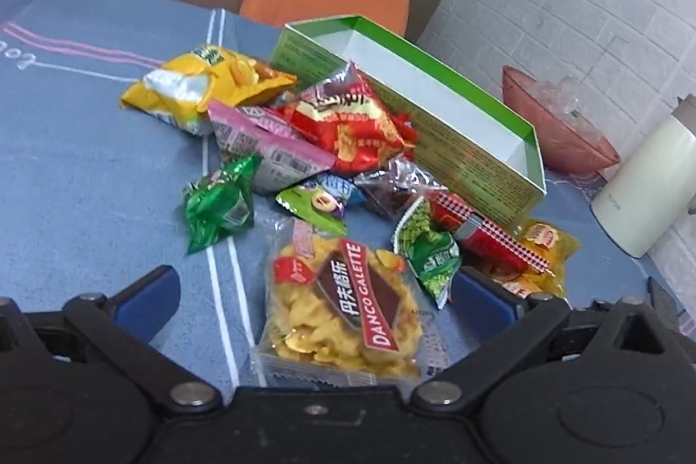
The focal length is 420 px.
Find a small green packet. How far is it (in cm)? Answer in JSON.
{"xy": [219, 199], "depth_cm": 20.6}
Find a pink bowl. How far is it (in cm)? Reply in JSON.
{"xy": [565, 151], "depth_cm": 52.8}
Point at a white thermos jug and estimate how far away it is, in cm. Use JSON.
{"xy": [656, 184], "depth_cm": 44.5}
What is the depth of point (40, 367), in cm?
5.6
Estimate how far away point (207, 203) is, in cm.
20.8
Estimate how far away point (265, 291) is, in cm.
19.1
